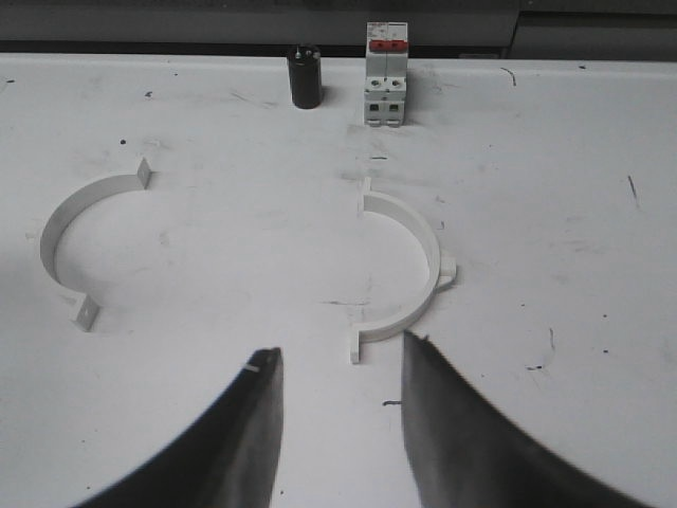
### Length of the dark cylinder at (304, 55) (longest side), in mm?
56

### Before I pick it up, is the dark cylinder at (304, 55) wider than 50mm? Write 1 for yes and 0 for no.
0

